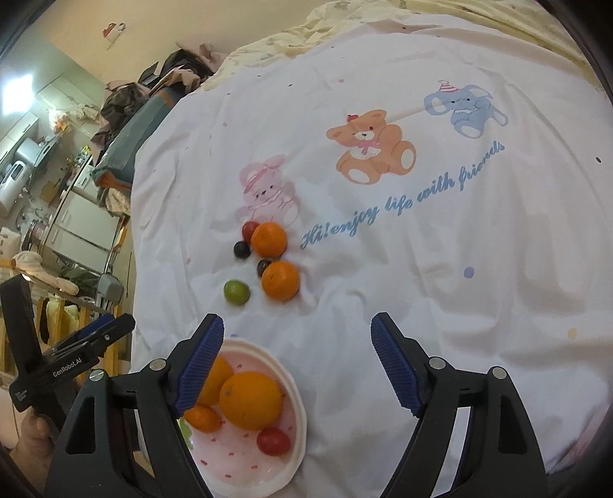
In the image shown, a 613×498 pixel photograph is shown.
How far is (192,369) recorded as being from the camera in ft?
0.24

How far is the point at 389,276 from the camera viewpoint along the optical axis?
0.21 meters

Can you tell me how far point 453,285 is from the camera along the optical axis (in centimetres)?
17.4

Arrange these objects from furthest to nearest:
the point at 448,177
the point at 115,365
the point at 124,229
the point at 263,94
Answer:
1. the point at 124,229
2. the point at 115,365
3. the point at 263,94
4. the point at 448,177

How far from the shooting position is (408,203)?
22.5 cm

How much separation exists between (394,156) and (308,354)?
245 millimetres

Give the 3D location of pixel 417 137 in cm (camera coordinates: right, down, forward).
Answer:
(14.9, -14.6, 24.1)

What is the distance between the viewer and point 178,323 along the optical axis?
0.31 meters

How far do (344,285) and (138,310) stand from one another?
1.113 feet

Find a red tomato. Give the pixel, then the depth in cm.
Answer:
(273, 441), 16.7 cm

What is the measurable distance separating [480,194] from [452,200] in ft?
0.11

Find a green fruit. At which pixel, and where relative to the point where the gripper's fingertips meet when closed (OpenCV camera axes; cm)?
(236, 292), offset (-7.4, 0.9, 14.6)

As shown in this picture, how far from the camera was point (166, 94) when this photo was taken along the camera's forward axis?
0.64 meters

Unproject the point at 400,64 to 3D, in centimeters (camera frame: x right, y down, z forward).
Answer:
(19.2, -35.7, 30.5)

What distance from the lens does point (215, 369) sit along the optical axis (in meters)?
0.22

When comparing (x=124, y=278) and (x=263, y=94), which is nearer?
(x=263, y=94)

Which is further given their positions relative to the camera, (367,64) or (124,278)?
(124,278)

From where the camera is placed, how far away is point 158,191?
1.547 ft

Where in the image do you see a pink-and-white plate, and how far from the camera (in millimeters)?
(295, 418), 191 millimeters

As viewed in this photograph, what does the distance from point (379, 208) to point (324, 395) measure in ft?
0.64
